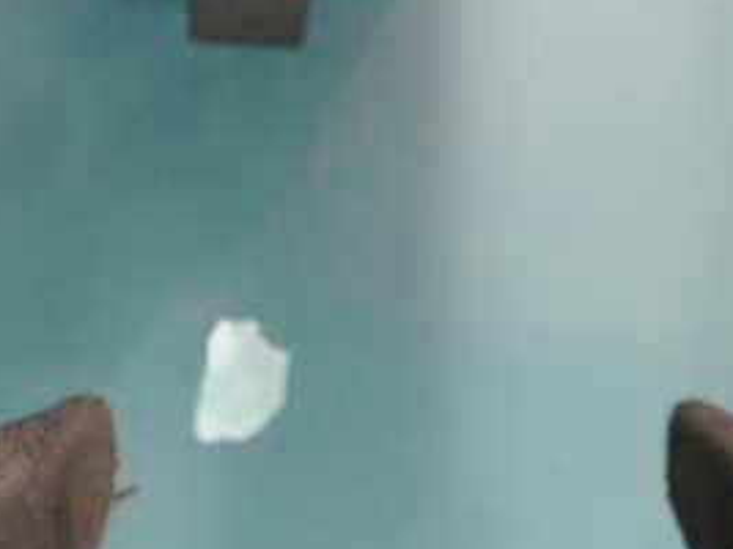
The distance from the surface at (377, 284) to the surface at (649, 457) is 48 mm.
Looking through the camera, the surface at (649, 457) is about 259 mm away.
Measured in 3D, the distance from the surface at (70, 122) to the surface at (481, 157) is 63 mm.
Measured from the camera, the surface at (270, 166) is 268 mm away.
The camera is separated from the surface at (113, 124) by 268 mm.
The distance from the camera to the surface at (100, 67) comes out to 271 mm.
